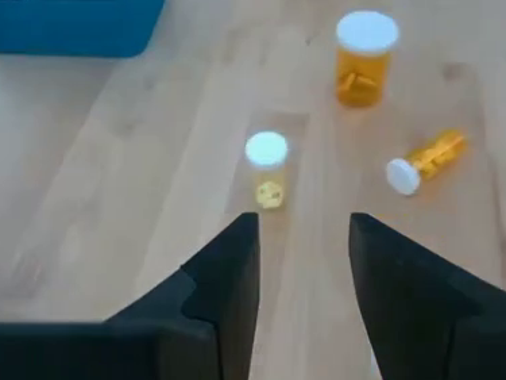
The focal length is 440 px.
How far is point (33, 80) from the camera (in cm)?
40.6
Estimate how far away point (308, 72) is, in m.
0.390
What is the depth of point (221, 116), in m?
0.366
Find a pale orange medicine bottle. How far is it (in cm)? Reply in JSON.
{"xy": [366, 31], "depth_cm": 32.1}
